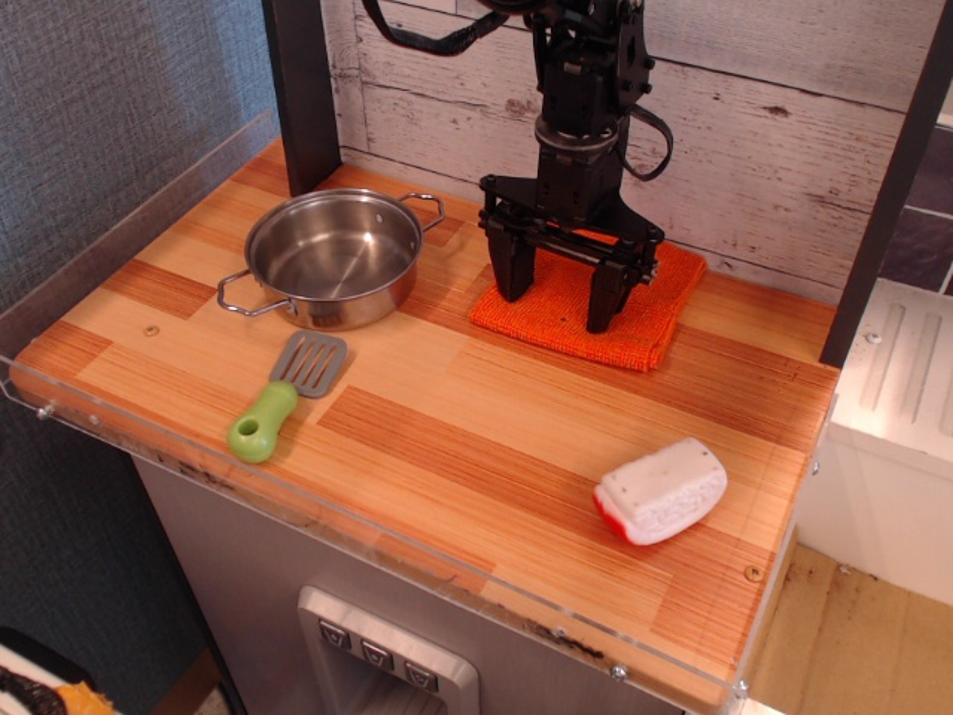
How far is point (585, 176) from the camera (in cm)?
43.6
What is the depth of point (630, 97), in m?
0.421
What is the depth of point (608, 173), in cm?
45.6
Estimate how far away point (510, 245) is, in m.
0.484
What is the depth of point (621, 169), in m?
0.471
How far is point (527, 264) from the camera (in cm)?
51.4
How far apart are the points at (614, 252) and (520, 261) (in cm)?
6.3
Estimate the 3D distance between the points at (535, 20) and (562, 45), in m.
0.035
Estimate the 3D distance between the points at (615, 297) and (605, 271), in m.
0.015
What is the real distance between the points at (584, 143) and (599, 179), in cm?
2.9
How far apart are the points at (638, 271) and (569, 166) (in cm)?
6.5
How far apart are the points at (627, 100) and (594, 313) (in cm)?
11.4
